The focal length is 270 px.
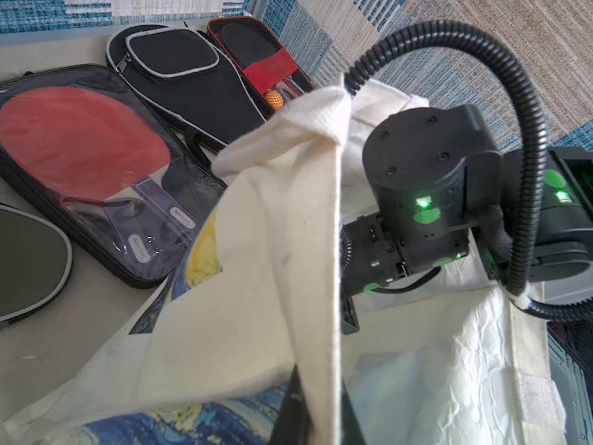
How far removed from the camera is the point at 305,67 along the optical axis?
0.74 meters

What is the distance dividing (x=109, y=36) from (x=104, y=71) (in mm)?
123

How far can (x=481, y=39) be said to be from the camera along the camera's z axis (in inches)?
3.71

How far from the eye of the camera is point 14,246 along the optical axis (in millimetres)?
278

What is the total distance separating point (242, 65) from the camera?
0.55 metres

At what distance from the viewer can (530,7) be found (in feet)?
1.43

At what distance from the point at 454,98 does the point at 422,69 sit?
0.302ft

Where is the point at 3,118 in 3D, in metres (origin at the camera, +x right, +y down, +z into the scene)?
(-0.309, -0.103, 0.311)

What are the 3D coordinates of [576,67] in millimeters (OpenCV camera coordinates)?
(495, -257, 439)

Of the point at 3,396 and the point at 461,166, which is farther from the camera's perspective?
the point at 3,396

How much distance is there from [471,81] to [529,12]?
12.7 centimetres

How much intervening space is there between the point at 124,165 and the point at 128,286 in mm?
138

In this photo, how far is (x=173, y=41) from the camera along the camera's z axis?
45.6 centimetres

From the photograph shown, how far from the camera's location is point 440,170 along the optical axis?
13.1 cm

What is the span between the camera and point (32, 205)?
0.31 m

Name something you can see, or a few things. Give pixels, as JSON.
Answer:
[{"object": "clear case", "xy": [80, 149]}]

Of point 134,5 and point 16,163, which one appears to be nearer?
point 16,163

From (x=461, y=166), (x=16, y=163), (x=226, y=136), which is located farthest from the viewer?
(x=226, y=136)
